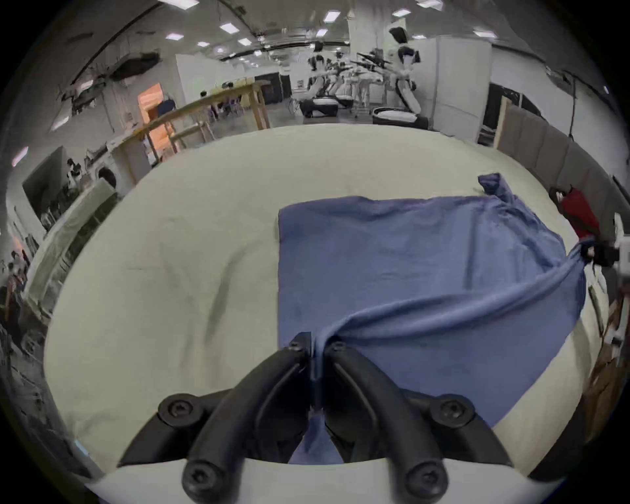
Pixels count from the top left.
- depth from camera for the surface at (422,118)
Answer in centimeters. Return JSON.
- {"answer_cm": 169.1}
- What's the 3D distance the surface at (314,101) to the surface at (236,227) in centimeters? Return JSON.
- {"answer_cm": 354.7}
- Estimate the distance from the camera to the surface at (323,133). Answer in centimeters. Return JSON.
- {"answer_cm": 61.0}
- Is the separation between the surface at (236,227) and the camera under 60 centimetres? Return JSON.
- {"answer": true}
- How far would I have to move to get from the surface at (359,312) to the surface at (469,167) in a straight line in centimeters? Return JSON.
- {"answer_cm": 60.9}
- Is distance camera to the surface at (314,101) smaller than 600 centimetres? Return JSON.
- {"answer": true}
- How much distance separates the camera from the surface at (452,299) in centimeters? Return JSON.
- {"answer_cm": 16.2}
